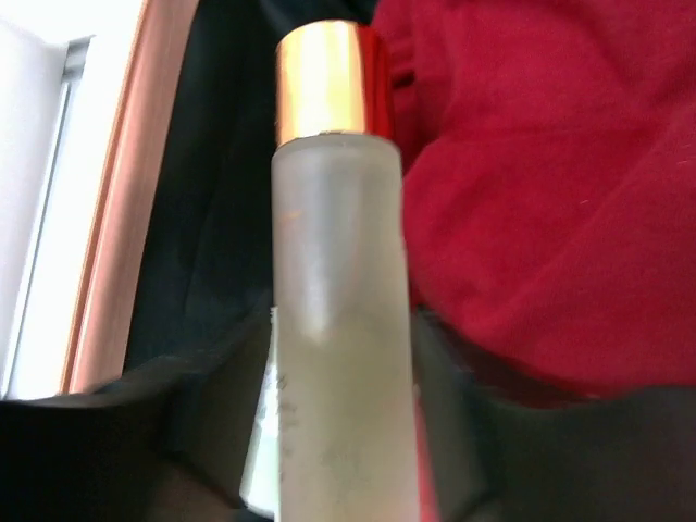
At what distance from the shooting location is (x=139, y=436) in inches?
2.42

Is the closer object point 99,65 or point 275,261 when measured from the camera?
point 275,261

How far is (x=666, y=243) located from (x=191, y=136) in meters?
0.175

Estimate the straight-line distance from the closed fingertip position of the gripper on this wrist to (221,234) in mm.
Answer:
78

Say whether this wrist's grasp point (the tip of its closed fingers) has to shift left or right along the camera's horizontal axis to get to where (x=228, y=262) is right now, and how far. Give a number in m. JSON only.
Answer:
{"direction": "left", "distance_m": 0.053}

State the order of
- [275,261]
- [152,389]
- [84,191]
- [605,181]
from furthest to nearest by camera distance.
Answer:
[84,191] > [275,261] > [605,181] > [152,389]

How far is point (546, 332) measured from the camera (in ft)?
0.289

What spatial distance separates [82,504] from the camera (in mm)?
55

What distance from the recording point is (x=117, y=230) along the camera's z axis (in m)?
0.163

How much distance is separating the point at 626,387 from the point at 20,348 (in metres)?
0.470

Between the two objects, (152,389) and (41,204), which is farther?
(41,204)

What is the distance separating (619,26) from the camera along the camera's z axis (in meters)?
0.117

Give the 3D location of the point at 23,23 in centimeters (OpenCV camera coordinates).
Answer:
(-32.6, -22.9, 41.3)

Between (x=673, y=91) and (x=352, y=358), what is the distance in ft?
0.337

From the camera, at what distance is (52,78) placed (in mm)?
447

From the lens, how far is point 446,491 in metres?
0.095

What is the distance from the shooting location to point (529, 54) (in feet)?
0.436

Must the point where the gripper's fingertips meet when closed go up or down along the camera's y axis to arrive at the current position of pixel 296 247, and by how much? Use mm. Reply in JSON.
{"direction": "up", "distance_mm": 22}

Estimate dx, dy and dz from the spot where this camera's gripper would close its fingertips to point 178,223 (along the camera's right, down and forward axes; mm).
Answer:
(-70, -34, 32)

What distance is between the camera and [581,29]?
12.5 cm

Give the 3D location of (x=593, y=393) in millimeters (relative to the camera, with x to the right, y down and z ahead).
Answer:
(45, 26, 81)

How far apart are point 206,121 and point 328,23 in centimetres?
8.8

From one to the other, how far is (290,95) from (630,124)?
0.092 m

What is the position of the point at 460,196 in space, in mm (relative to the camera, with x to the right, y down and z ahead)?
(28, -17, 115)

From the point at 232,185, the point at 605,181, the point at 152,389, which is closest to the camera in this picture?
the point at 152,389

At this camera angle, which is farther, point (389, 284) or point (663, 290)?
point (389, 284)

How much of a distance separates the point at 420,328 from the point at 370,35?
8.8 cm
